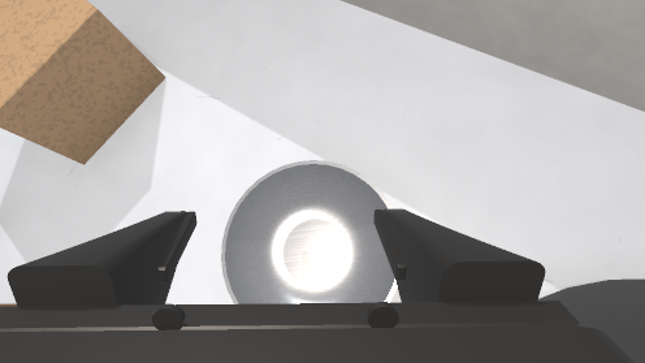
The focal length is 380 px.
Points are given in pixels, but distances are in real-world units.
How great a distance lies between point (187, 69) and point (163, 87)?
3.1cm

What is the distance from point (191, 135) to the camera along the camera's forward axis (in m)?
0.345

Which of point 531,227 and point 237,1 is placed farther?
point 237,1

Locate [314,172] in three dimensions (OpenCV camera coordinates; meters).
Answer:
(-0.007, -0.007, 0.287)

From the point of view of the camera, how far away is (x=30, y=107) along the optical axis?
28.3cm

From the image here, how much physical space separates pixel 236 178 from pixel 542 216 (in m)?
0.237

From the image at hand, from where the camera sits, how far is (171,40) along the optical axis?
384mm

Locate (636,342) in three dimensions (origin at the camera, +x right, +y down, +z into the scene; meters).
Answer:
(0.185, 0.096, 0.238)

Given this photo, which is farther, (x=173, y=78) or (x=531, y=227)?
(x=173, y=78)

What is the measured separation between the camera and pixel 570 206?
0.276 meters

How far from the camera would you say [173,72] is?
0.372m

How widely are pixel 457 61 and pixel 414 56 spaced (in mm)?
35

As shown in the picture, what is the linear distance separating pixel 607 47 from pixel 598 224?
489mm

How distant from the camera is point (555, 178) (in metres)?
0.283

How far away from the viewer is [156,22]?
0.396 m

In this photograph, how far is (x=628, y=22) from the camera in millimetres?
561
